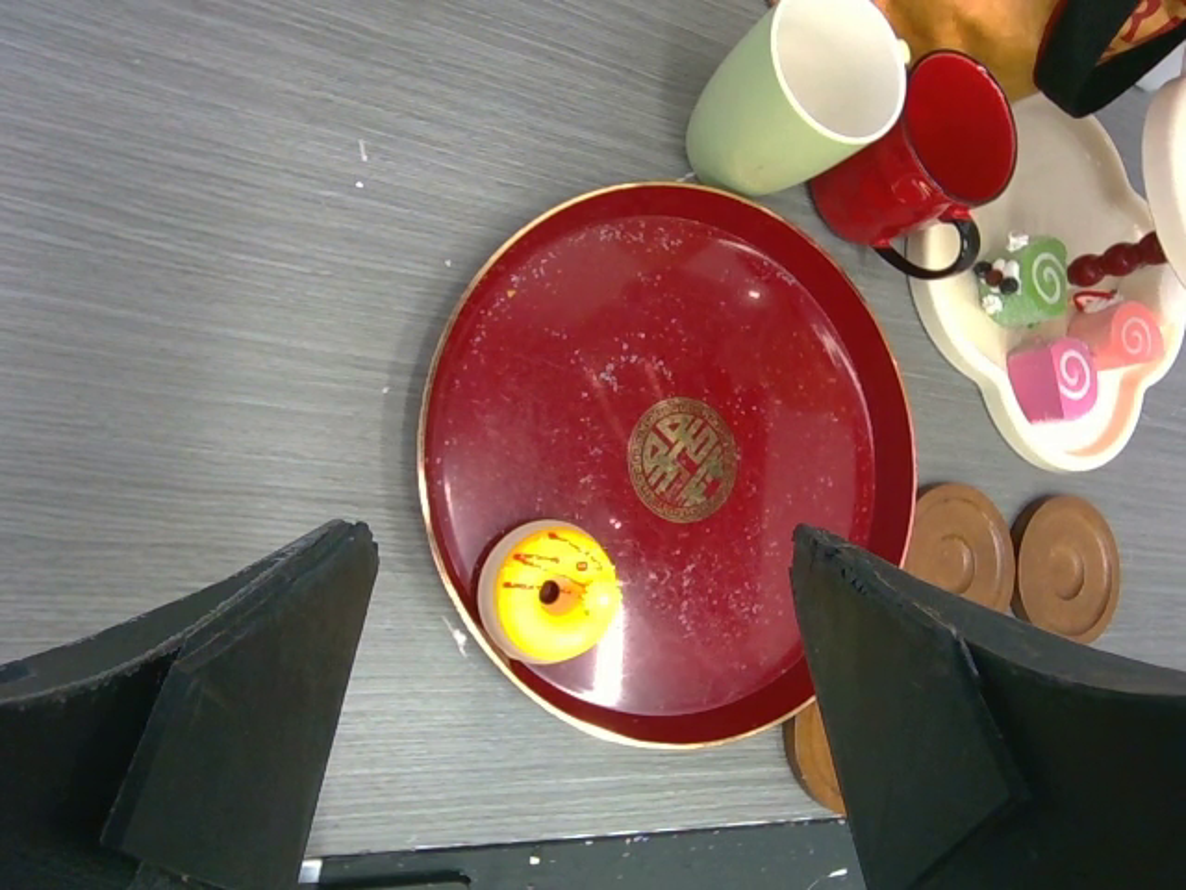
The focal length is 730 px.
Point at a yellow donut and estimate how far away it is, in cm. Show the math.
Position in the image: (549, 592)
Edge pixels: (483, 624), (611, 560)
Apparent span = √((611 - 483)² + (624 - 560)²) = 143 px
Actual span ≈ 6.7 cm
Distance = focal length · actual span / apparent span = 730 · 6.7 / 143 = 34.2 cm
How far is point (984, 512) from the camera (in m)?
0.487
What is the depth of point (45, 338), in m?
0.299
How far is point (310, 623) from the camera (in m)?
0.116
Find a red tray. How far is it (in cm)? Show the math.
Position in the image: (664, 379)
Edge pixels: (516, 683), (805, 238)
Apparent span = √((805 - 516)² + (683 - 238)²) = 531 px
Actual span ≈ 29.6 cm
Distance = focal length · actual span / apparent span = 730 · 29.6 / 531 = 40.7 cm
